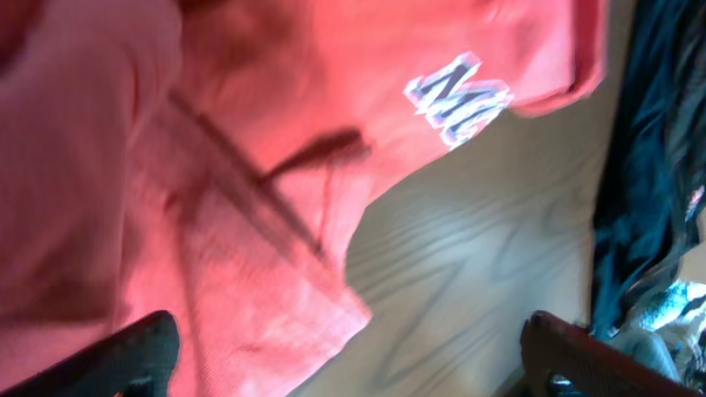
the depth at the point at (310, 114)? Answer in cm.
approx. 15.6 cm
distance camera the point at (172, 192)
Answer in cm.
approx. 13.5 cm
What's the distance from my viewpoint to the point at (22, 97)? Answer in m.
approx. 0.093 m
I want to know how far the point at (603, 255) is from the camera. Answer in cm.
approx. 51.0 cm
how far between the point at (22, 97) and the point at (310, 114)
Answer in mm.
approx. 90 mm
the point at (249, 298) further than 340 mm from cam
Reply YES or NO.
NO
